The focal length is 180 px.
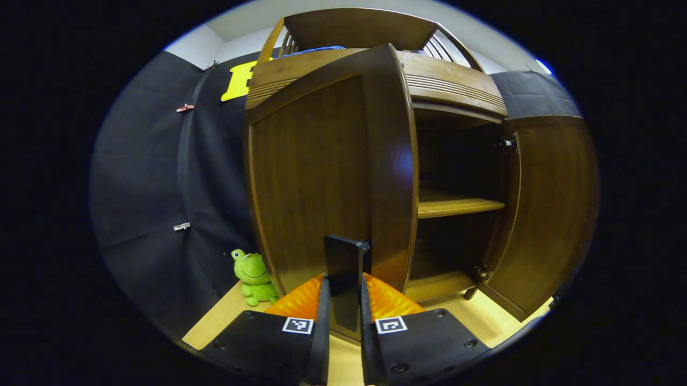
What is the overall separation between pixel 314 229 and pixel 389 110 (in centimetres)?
11.0

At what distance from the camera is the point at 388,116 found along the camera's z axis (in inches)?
3.34

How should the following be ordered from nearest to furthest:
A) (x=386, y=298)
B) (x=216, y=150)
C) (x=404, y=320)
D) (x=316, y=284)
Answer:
(x=404, y=320)
(x=386, y=298)
(x=316, y=284)
(x=216, y=150)

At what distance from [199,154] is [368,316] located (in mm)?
793

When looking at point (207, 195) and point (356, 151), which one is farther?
point (207, 195)

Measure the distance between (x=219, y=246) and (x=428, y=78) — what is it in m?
0.860

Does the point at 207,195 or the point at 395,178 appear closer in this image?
the point at 395,178

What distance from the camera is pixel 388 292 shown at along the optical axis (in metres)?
0.083

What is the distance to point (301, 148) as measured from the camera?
123 millimetres

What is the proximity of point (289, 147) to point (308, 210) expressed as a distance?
6.0 cm

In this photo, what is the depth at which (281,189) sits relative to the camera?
0.141 metres

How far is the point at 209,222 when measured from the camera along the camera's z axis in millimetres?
556

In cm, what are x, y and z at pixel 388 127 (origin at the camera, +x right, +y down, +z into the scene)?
(2.6, -4.3, 8.6)

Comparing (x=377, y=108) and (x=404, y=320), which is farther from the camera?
(x=377, y=108)

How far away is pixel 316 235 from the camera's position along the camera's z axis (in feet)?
0.436

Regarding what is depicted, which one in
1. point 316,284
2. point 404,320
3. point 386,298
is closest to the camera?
point 404,320

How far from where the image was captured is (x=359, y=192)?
0.109 meters

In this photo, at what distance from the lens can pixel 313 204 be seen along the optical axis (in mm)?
128

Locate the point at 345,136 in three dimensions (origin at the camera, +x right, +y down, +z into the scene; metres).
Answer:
(0.002, -0.043, 0.105)

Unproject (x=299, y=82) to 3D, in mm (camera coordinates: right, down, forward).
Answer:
(-36, -106, 110)

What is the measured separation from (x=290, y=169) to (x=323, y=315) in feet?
0.389

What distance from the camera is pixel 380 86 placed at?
0.267 ft
